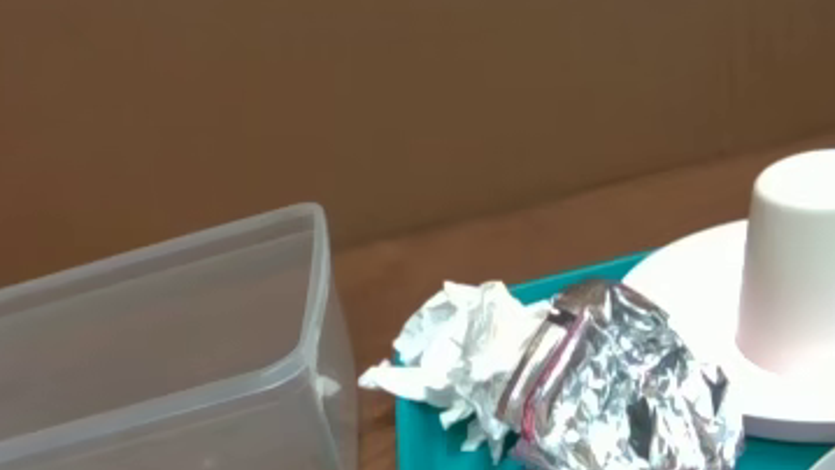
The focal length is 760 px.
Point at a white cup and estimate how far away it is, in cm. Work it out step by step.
Pixel: (824, 280)
Opposite edges: (824, 152), (824, 368)
Apparent size = 368 − 152 = 216 px
Actual size ≈ 9.5 cm
Depth = focal length × actual size / apparent size = 760 × 9.5 / 216 = 33.4 cm
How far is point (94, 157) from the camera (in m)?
0.615
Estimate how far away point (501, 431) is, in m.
0.314
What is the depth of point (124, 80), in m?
0.582
